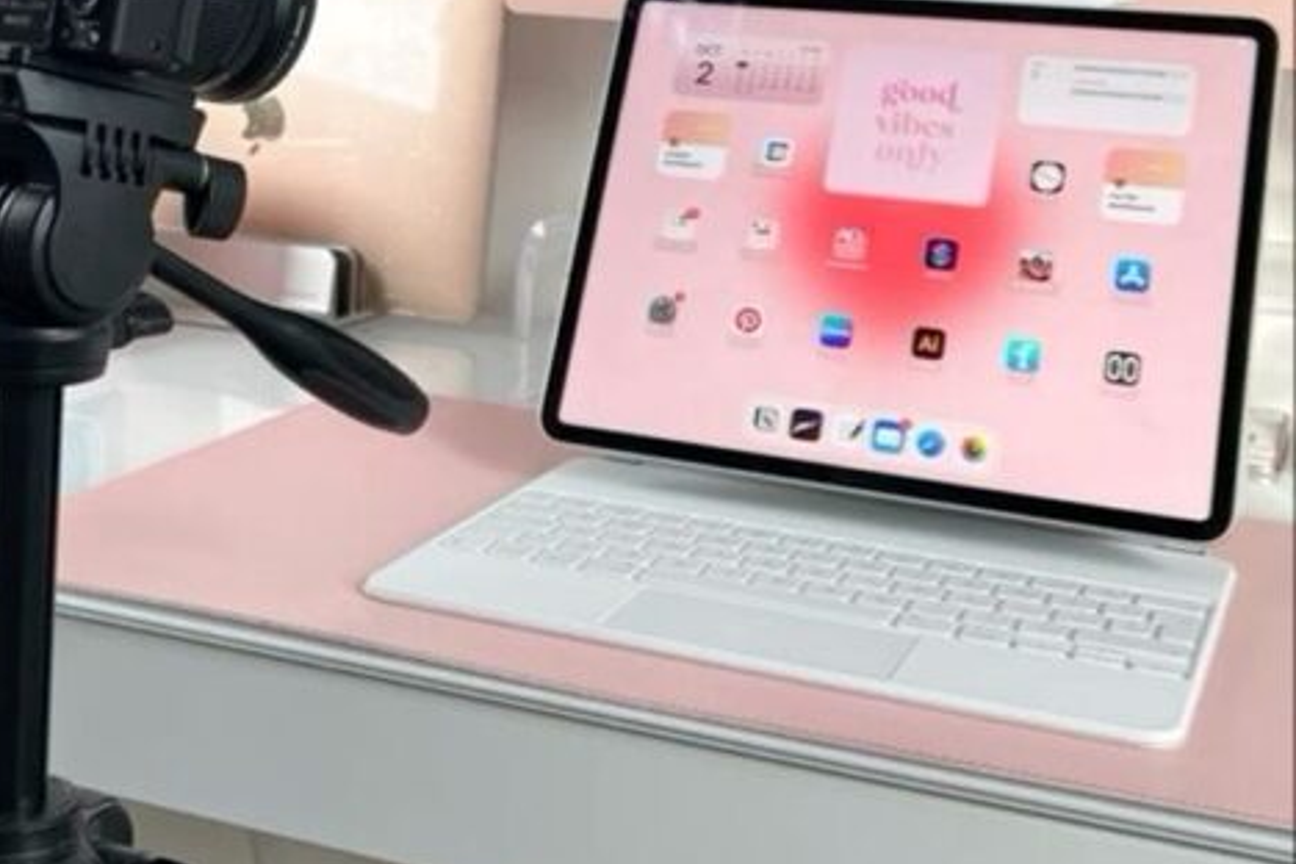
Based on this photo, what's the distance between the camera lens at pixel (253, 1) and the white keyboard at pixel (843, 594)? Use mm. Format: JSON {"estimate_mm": 262}
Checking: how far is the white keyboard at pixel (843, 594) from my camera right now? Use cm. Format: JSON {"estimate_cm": 109.9}
